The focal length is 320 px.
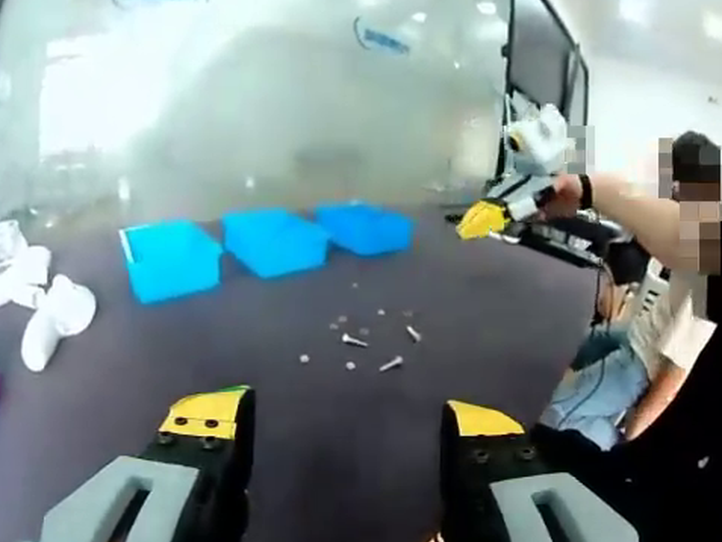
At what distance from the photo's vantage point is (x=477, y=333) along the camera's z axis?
0.354 metres

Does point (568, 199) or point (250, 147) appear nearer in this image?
point (568, 199)

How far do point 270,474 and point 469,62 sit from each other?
140.7cm

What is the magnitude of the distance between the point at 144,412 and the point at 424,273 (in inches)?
17.25

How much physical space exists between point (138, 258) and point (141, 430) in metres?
0.327

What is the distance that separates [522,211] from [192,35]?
0.701 m

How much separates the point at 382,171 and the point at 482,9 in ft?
3.135

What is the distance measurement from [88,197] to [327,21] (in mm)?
715

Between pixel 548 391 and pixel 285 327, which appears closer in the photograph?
pixel 548 391

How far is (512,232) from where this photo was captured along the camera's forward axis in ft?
2.631

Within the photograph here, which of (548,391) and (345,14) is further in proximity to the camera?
(345,14)

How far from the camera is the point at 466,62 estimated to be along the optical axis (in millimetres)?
1044

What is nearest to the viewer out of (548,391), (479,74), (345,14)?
(548,391)

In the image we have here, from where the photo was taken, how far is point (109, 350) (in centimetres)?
23.3

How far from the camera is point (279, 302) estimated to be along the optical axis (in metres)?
0.379

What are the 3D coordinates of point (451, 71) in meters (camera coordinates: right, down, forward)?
(0.352, -0.740, 1.006)

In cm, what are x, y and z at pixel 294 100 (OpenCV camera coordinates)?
(-15.9, -41.6, 69.6)

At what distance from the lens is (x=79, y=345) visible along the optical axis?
0.223 m

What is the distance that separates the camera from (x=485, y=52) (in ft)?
3.589

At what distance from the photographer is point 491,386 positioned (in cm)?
26.7

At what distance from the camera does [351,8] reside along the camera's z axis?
0.669 meters

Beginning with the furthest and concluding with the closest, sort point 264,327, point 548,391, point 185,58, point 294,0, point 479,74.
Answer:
point 479,74
point 294,0
point 185,58
point 264,327
point 548,391

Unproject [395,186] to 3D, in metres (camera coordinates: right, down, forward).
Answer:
(0.116, -0.276, 1.033)
